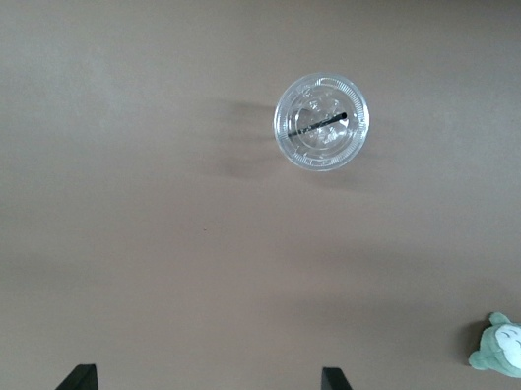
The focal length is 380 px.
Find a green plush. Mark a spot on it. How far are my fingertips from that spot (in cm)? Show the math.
Where the fingertips would meet: pixel (213, 376), depth ~ 16.4 cm
Green plush: pixel (513, 349), depth ~ 53.8 cm
Forward = object depth - fingertip depth = 53.8 - 16.4 = 37.4 cm
Right of the fingertips ~ 40.2 cm
Down from the fingertips ~ 9.9 cm
Straight-line distance = sqrt(forward**2 + right**2 + down**2) = sqrt(37.4**2 + 40.2**2 + 9.9**2) = 55.8 cm
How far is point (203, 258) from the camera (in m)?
0.57
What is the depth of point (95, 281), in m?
0.58
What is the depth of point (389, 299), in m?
0.58
